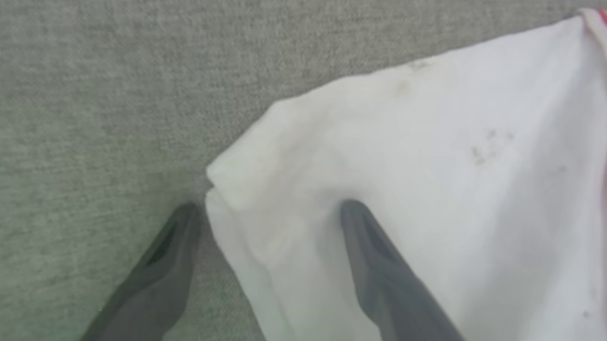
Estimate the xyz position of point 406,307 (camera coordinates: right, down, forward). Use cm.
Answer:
(2.0, 2.7, 7.0)

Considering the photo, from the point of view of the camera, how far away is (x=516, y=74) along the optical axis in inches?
4.37

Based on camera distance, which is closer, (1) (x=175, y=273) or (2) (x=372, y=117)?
(1) (x=175, y=273)

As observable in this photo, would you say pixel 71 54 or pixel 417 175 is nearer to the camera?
pixel 71 54

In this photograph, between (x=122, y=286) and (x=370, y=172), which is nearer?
(x=122, y=286)

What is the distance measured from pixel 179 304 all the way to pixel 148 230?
0.066ft

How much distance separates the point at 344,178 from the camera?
9.9 cm

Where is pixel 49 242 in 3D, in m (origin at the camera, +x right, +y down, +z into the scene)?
(-0.061, 0.017, 0.082)

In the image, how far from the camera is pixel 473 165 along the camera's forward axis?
10.7 centimetres

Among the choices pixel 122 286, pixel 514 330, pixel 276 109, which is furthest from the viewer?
pixel 514 330

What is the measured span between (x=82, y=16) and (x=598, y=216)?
0.165m

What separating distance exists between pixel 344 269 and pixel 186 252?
0.044m

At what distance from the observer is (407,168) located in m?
0.102

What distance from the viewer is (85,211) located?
0.275ft

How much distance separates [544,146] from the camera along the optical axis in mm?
112

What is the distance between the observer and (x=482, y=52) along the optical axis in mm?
109

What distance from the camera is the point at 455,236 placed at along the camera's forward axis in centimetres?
11.0

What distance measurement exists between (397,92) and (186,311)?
0.270 ft

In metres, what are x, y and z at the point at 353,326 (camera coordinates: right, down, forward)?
(0.014, 0.045, 0.101)

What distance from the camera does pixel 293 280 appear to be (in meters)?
0.096

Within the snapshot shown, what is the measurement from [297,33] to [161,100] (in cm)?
3.9

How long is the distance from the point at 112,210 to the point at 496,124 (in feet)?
0.355

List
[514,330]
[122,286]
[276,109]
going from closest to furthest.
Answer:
[122,286] → [276,109] → [514,330]
